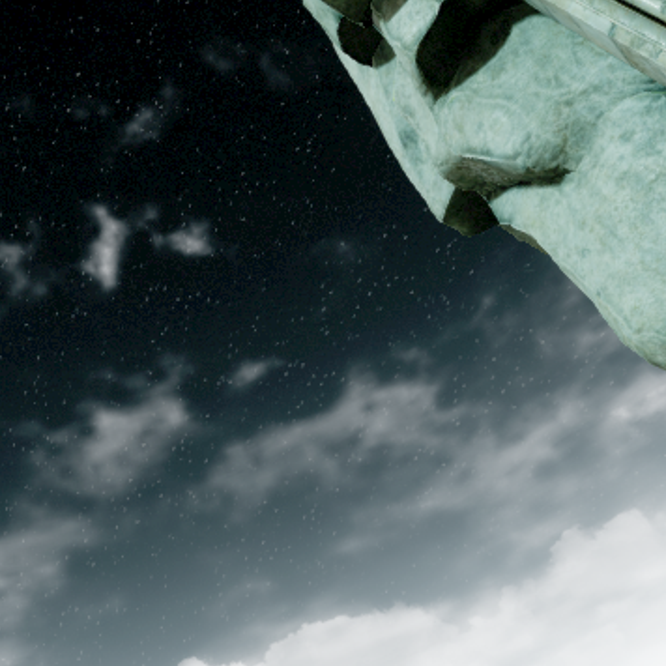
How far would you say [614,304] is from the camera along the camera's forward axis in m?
5.67

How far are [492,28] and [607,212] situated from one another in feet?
7.21

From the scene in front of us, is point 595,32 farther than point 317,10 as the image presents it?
No

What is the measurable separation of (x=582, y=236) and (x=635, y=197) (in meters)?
0.58

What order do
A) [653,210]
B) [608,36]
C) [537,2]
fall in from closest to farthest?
[608,36] → [653,210] → [537,2]

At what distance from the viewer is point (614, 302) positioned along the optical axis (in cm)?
567

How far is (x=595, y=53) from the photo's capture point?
18.9 ft

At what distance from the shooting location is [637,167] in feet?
18.0

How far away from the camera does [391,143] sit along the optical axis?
9.12m

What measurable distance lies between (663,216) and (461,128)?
232 cm

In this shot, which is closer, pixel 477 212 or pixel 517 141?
pixel 517 141

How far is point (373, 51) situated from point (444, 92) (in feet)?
7.77

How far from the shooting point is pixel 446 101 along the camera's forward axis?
22.6 ft

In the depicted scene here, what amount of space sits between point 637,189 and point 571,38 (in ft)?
4.95

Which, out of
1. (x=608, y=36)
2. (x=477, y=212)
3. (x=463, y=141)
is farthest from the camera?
(x=477, y=212)

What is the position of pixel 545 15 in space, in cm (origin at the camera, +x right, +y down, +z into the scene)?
(186, -275, 613)

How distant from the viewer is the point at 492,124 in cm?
645

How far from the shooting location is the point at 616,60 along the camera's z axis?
18.5 ft

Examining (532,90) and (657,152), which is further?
(532,90)

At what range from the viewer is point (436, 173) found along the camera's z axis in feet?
26.9

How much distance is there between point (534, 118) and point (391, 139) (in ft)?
10.6

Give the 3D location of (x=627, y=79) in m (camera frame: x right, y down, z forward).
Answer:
(2.37, -1.98, 5.55)

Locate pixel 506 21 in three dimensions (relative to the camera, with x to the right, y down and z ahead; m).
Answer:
(1.58, -2.85, 6.41)
